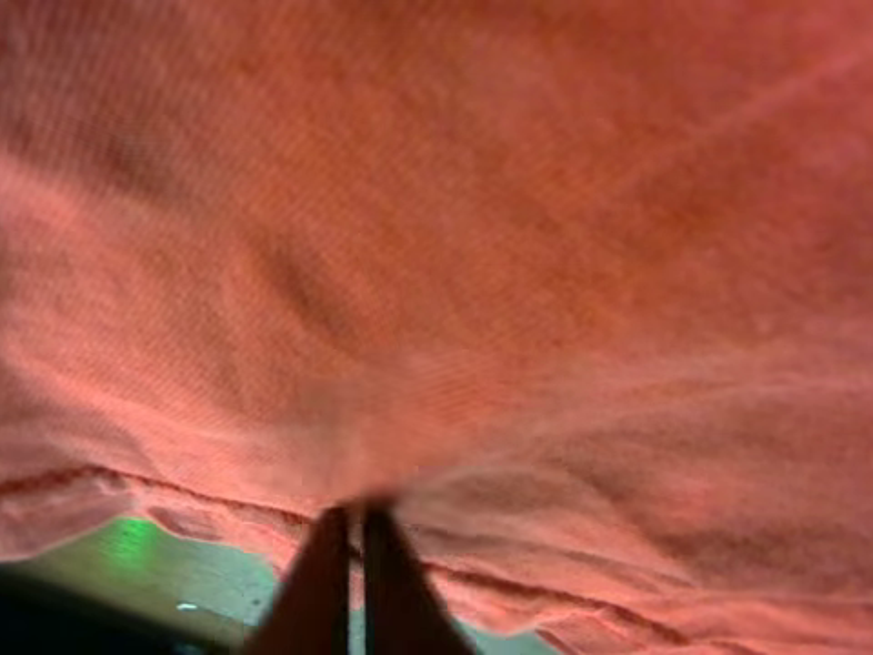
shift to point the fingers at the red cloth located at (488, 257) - 0.5 in to the right, then 2.2 in up.
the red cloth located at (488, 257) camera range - 2.1 in.
